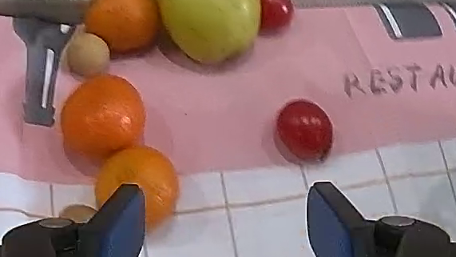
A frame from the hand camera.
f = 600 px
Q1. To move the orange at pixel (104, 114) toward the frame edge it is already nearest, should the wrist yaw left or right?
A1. right

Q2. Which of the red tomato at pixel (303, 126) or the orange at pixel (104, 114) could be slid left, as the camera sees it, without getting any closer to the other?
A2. the orange

